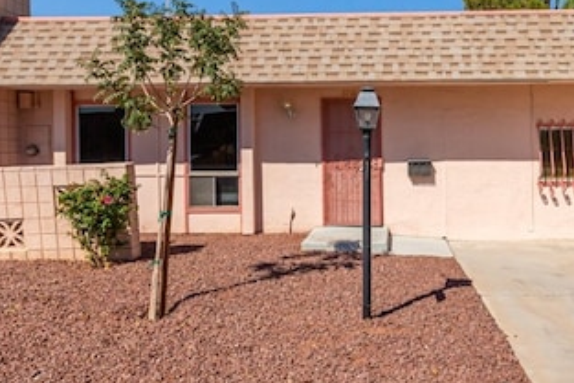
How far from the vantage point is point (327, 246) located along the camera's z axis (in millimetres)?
8728

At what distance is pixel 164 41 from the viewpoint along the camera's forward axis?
17.8ft

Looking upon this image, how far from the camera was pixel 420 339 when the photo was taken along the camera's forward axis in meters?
4.94

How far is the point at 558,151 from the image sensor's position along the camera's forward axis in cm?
954

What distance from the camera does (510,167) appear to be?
9.62m

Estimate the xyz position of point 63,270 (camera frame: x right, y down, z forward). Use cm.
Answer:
(-265, 94, 767)

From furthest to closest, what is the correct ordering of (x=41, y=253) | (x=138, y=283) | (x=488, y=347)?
(x=41, y=253)
(x=138, y=283)
(x=488, y=347)

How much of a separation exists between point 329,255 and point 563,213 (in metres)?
4.36

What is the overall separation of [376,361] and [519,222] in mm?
6159

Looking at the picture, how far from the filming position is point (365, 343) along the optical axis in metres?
4.90

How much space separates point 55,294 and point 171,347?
217 centimetres

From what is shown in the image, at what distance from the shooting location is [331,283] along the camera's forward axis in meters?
6.75

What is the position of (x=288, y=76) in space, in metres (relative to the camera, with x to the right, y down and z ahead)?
(0.06, -1.84, 9.35)

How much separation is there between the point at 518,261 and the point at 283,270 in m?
3.39

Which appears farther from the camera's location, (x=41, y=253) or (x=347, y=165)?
(x=347, y=165)

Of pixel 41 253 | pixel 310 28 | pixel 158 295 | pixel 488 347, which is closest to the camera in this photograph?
pixel 488 347

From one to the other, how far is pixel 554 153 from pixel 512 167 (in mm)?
789

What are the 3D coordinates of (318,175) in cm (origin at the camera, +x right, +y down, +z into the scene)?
(58, -29, 1028)

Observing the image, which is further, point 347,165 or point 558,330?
point 347,165

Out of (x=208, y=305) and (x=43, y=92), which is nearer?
(x=208, y=305)

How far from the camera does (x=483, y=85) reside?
9.34 m

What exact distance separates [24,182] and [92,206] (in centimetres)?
118

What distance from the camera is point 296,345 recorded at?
16.2ft
